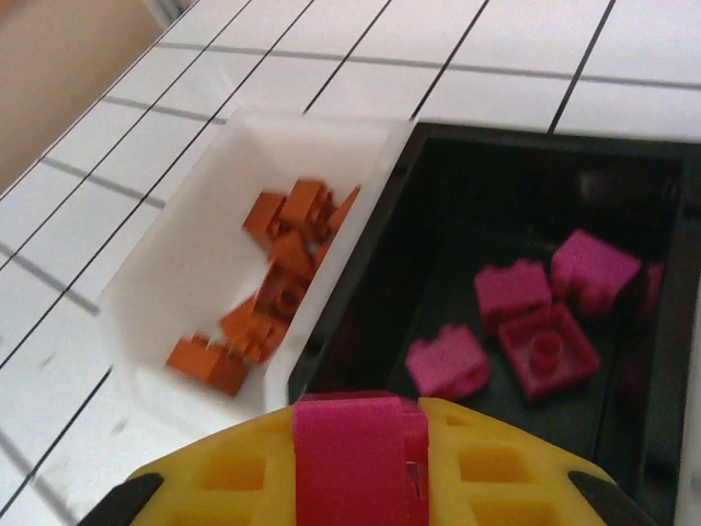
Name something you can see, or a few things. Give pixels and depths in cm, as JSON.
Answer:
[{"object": "magenta lego", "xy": [345, 445], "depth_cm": 6.2}, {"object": "white container", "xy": [187, 274], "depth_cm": 26.1}, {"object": "black container", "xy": [438, 197], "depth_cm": 22.8}]

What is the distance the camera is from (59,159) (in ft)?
1.537

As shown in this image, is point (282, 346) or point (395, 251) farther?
point (395, 251)

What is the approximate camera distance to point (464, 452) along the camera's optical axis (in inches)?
2.69

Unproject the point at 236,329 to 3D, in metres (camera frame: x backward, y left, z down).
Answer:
(-0.238, 0.063, 0.034)

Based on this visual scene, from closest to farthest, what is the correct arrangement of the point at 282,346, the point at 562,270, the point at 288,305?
the point at 282,346
the point at 562,270
the point at 288,305

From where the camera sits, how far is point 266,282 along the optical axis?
220mm

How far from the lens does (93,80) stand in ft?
1.861

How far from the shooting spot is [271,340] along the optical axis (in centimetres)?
24.4

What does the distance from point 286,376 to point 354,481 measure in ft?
0.350

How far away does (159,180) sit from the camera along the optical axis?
0.391 metres

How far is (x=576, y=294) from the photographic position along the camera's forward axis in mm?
204

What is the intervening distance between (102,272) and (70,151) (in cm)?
20.6

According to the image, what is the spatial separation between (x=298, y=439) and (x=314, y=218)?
21.4 centimetres

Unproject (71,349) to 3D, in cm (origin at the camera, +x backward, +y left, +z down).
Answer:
(-31.6, 20.5, 6.0)

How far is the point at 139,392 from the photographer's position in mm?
235

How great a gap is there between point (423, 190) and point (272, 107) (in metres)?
0.238

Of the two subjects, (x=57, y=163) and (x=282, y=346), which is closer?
(x=282, y=346)
